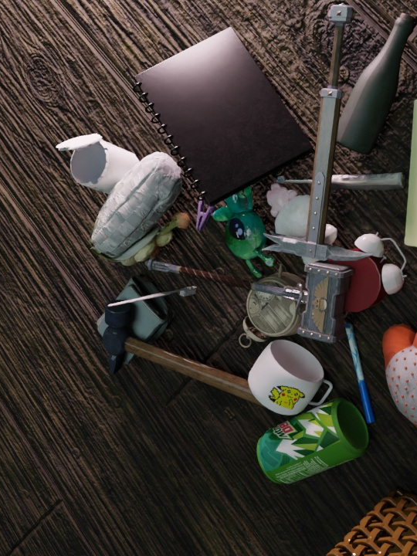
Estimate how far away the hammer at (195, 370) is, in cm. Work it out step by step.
Opposite edges: (107, 307), (257, 403)
Actual size across the line of sight ≈ 27.6 cm
Size in pixels = √((257 − 107)² + (403 − 307)²) = 178 px
Focal length ≈ 710 px
Distance = focal length × actual size ÷ size in pixels = 710 × 27.6 ÷ 178 = 110.1 cm
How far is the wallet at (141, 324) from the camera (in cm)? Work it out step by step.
Opposite edges: (99, 334), (157, 288)
Actual size across the line of sight ≈ 12.2 cm
Size in pixels = √((157 − 99)² + (334 − 288)²) = 74 px
Distance = focal length × actual size ÷ size in pixels = 710 × 12.2 ÷ 74 = 117.1 cm
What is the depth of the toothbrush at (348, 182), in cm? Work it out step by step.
Opposite edges: (278, 182), (404, 178)
Actual size across the line of sight ≈ 17.0 cm
Size in pixels = √((404 − 278)² + (182 − 178)²) = 126 px
Distance = focal length × actual size ÷ size in pixels = 710 × 17.0 ÷ 126 = 95.8 cm
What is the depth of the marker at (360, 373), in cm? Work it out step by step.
Opposite edges: (347, 322), (371, 423)
Actual size across the line of sight ≈ 14.4 cm
Size in pixels = √((371 − 347)² + (423 − 322)²) = 104 px
Distance = focal length × actual size ÷ size in pixels = 710 × 14.4 ÷ 104 = 98.3 cm
